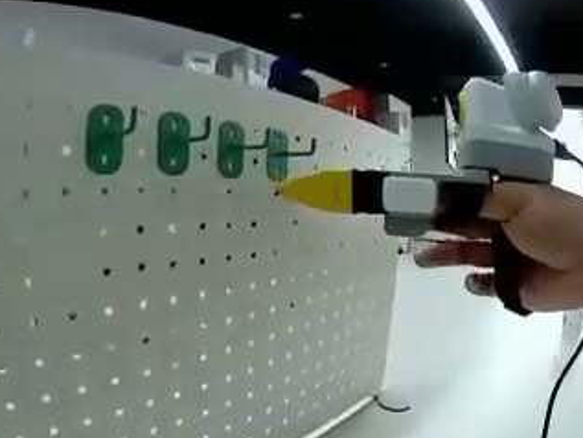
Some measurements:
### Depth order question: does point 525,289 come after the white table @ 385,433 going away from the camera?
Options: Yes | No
No

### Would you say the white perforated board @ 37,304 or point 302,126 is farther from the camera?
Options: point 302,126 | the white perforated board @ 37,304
point 302,126

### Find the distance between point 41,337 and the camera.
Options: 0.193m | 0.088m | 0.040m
0.193m

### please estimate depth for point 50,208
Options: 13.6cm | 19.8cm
19.8cm

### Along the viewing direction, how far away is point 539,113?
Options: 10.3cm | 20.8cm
20.8cm

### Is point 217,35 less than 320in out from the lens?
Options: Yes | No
Yes

